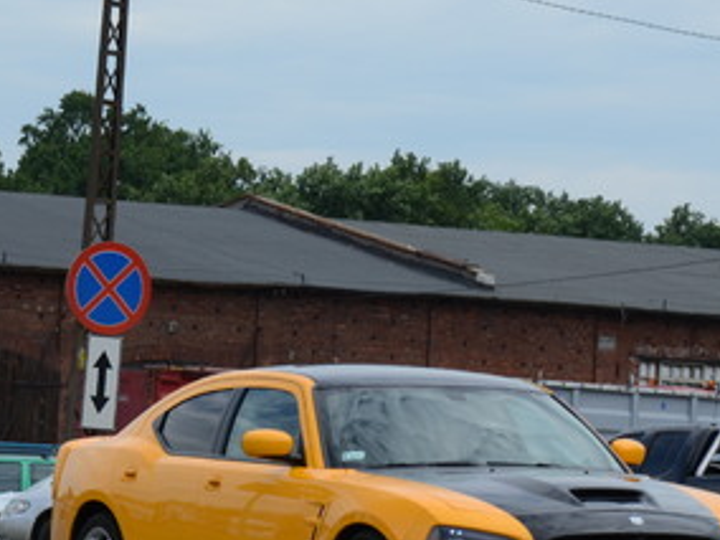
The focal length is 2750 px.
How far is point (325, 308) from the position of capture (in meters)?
59.0

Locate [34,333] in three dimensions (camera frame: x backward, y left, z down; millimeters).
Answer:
(-55016, 6455, 1262)

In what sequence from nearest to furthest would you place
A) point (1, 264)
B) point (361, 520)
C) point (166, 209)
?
point (361, 520) → point (1, 264) → point (166, 209)

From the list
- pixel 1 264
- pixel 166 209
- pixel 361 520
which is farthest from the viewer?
pixel 166 209

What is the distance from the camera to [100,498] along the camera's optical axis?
14.3 meters

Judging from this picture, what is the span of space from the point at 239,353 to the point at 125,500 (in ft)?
143

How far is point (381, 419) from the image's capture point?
42.0 feet

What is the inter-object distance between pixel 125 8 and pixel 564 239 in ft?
127

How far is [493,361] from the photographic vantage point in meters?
61.0

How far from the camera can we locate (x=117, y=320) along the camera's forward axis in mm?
23870

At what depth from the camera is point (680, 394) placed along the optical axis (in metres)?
44.9

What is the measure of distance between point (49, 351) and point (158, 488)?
4168 cm

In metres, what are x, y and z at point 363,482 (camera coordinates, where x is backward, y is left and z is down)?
(-12.11, -0.02, 0.94)

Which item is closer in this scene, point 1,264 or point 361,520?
point 361,520

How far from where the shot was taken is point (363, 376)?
13188mm

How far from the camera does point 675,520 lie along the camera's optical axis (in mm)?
11867

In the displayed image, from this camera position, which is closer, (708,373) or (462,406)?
(462,406)

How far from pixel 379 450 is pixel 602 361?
49.8 meters

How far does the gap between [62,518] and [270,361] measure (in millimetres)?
43946

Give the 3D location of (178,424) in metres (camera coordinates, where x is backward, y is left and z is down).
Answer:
(-14.03, 0.92, 0.79)

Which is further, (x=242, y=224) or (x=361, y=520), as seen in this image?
(x=242, y=224)

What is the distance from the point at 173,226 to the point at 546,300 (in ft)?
29.6

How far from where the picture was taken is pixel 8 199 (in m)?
63.3
